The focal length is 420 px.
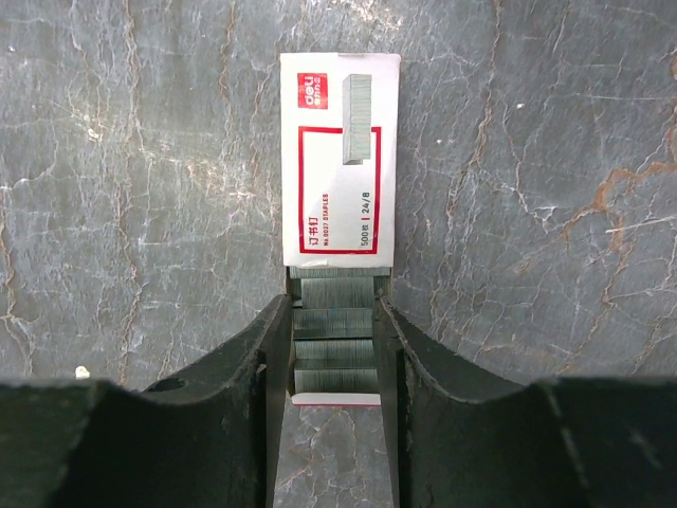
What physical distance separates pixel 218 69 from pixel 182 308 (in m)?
0.090

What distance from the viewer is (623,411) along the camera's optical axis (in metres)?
0.033

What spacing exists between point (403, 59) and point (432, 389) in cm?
11.1

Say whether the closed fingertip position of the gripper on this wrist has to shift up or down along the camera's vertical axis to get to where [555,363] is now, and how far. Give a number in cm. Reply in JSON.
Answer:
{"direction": "down", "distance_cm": 2.6}

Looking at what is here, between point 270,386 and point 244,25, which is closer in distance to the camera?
point 270,386

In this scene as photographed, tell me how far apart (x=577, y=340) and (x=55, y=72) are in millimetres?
216

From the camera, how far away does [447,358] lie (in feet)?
0.295

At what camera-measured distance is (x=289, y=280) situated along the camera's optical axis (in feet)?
0.488

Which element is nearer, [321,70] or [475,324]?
[321,70]

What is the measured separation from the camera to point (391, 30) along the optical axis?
0.134 m

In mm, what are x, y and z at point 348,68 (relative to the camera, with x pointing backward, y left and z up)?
(-120, -3, 54)

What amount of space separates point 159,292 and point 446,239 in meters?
0.112

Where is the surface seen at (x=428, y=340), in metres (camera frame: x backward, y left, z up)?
(-0.102, -0.023, -0.021)

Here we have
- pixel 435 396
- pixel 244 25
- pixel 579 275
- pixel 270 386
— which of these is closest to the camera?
pixel 435 396

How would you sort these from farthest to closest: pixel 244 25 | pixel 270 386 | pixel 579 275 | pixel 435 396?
pixel 579 275
pixel 244 25
pixel 270 386
pixel 435 396

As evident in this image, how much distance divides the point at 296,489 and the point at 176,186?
14.2cm

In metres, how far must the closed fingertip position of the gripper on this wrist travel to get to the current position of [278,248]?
0.029

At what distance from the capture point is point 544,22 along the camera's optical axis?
133 millimetres

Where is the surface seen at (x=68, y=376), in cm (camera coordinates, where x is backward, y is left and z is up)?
(-17.3, 11.3, -5.1)

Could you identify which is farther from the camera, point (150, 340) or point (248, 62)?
point (150, 340)

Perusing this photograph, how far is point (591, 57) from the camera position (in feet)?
0.444

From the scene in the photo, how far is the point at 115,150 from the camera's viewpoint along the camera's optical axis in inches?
5.77

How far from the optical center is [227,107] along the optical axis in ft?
0.465

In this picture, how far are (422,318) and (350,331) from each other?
0.030 metres

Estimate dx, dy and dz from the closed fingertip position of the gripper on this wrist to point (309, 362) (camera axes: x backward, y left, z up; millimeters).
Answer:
(-5, 8, -22)

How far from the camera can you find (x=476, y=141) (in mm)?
143

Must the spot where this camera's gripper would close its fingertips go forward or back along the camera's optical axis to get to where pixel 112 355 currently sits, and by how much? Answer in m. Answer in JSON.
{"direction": "forward", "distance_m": 0.020}
